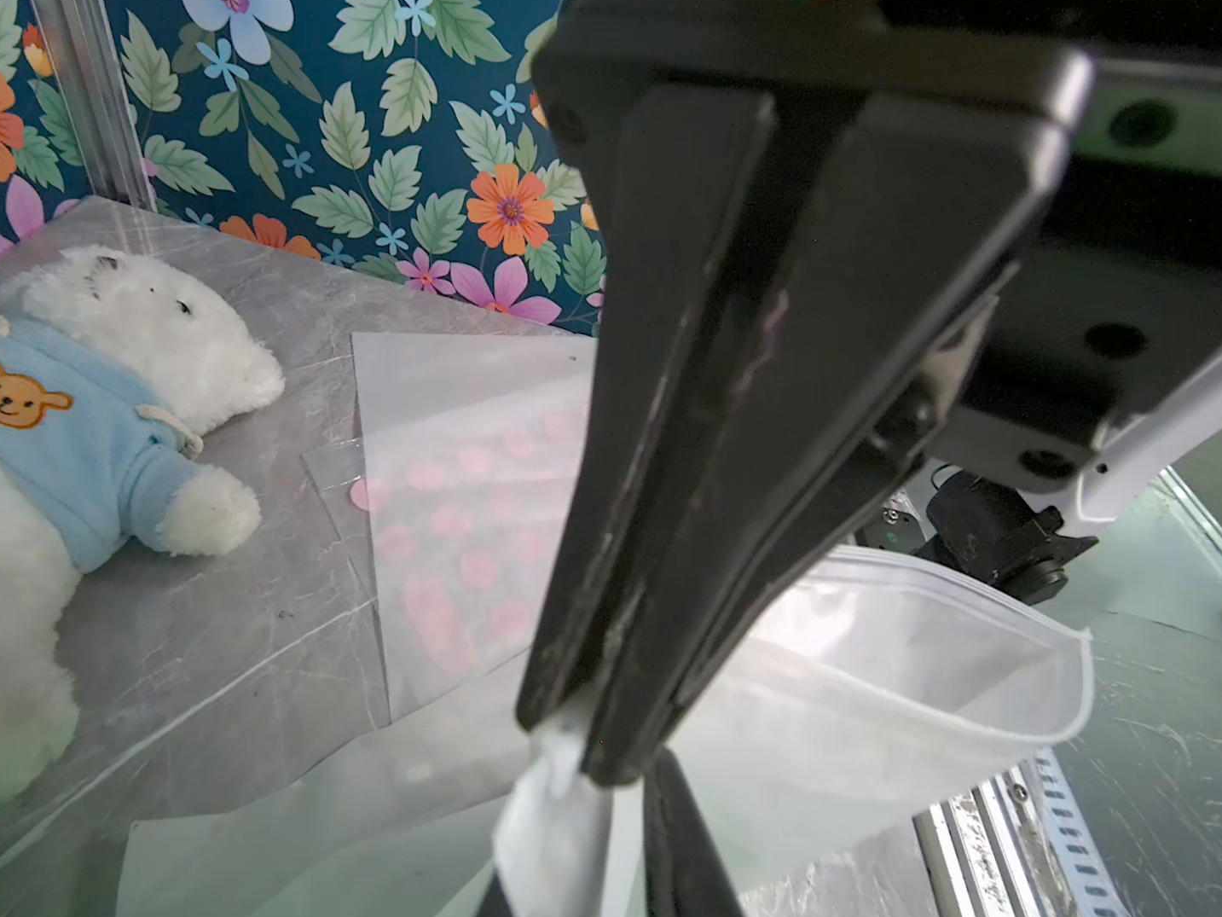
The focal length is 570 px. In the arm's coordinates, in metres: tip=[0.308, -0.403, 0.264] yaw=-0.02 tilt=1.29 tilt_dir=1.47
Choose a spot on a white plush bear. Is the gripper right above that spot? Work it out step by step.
White plush bear: pixel (2, 470)
Spot straight below the gripper: below the image
Gap right in the image ≈ -0.253 m
Gap up in the image ≈ 0.152 m
Image right, in the arm's axes = (cos(yaw), sin(yaw)) = (cos(-0.02), sin(-0.02)) = (1.000, -0.020)
Image up, in the arm's axes = (-sin(yaw), cos(yaw)) = (0.020, 1.000)
Move = gap right * image right + gap up * image up = -0.253 * (1.000, -0.020) + 0.152 * (0.020, 1.000) = (-0.250, 0.157) m
New position = tip + move = (0.308, -0.403) + (-0.250, 0.157) = (0.058, -0.246) m
Length of the move = sqrt((-0.250)^2 + 0.157^2) = 0.295 m
Lined up (within 0.02 m)? 0.295 >= 0.02, so no
